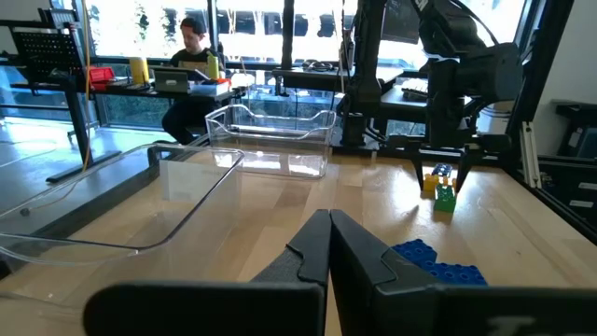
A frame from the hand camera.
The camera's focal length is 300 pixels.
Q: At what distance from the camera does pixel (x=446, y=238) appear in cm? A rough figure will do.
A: Its depth is about 44 centimetres.
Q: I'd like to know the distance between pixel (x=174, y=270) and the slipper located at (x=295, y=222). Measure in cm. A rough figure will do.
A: This photo doesn't show any slipper.
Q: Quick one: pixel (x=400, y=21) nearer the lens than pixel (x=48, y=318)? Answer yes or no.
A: No.
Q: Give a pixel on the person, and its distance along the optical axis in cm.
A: (x=191, y=56), 263 centimetres
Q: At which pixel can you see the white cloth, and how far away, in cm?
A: I can't tell, because I don't see any white cloth.
